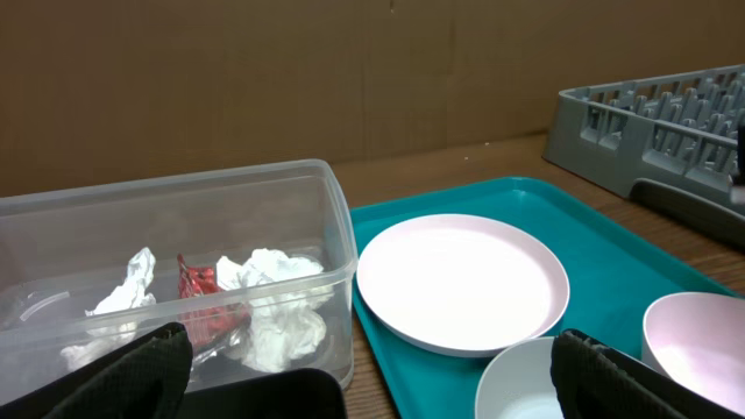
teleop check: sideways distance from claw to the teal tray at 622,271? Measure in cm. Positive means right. 24.1
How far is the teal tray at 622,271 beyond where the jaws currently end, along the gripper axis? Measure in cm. 23.0
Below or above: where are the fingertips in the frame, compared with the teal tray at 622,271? Below
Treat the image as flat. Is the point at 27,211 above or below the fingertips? Above
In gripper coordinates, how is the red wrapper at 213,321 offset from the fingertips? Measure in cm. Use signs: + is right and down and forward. [-9.3, 8.4, 9.9]
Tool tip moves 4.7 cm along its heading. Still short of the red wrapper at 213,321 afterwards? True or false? True
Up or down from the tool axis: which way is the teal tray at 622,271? down
